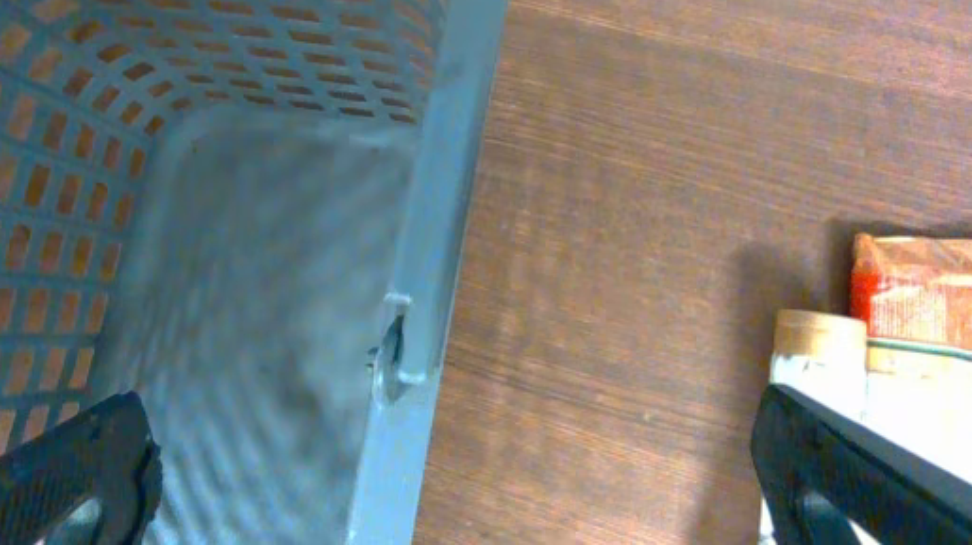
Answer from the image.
(1) What's the move from fingertips to the grey plastic shopping basket at (x=176, y=46), per gripper axis?
Solution: Left: 6.5 inches, up: 0.0 inches, forward: 11.4 inches.
